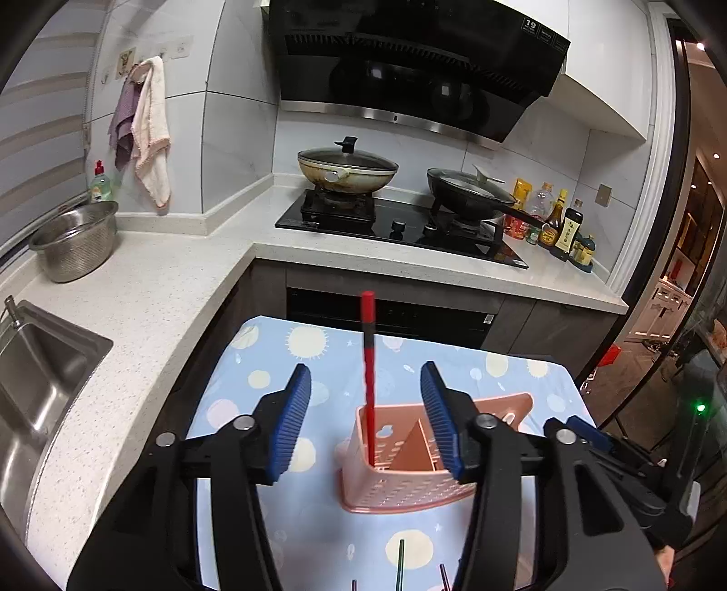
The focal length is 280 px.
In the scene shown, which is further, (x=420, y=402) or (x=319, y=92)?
(x=319, y=92)

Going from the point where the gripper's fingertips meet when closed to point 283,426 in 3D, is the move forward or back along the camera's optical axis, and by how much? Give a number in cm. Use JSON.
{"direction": "back", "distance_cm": 4.8}

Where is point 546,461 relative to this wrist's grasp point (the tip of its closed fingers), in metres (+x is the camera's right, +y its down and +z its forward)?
(0.057, 0.017, -0.069)

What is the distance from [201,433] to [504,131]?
4.088ft

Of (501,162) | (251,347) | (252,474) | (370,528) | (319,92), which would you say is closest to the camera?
(252,474)

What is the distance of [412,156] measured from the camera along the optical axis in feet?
3.373

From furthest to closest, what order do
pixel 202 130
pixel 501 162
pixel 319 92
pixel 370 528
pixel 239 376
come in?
pixel 501 162 → pixel 319 92 → pixel 202 130 → pixel 239 376 → pixel 370 528

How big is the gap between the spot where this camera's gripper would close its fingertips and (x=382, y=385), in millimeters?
296

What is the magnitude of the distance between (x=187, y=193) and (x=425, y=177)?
2.958 feet

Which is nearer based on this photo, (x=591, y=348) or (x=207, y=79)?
(x=207, y=79)

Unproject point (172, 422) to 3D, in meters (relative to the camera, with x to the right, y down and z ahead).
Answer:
(-0.274, 0.181, 0.300)

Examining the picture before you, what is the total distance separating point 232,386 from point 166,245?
0.414m

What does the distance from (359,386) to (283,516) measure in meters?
0.215

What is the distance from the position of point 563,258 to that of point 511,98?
66.8cm

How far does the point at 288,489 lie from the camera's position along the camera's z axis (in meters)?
0.249

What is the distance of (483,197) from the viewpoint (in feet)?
2.424

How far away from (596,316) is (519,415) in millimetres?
848

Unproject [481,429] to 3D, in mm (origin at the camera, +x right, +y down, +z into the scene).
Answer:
(36, 41, 73)

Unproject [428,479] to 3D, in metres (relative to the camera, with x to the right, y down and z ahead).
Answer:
(0.050, 0.144, 0.181)

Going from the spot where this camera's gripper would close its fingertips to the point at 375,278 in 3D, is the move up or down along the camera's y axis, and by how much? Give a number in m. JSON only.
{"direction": "up", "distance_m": 0.074}

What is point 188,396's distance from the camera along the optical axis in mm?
338

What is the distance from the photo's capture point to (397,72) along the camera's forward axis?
714mm

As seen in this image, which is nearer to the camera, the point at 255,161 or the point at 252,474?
the point at 252,474

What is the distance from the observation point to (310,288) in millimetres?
691

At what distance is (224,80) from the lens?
0.462 m

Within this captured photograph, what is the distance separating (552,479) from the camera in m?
0.054

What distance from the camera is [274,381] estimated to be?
0.377 m
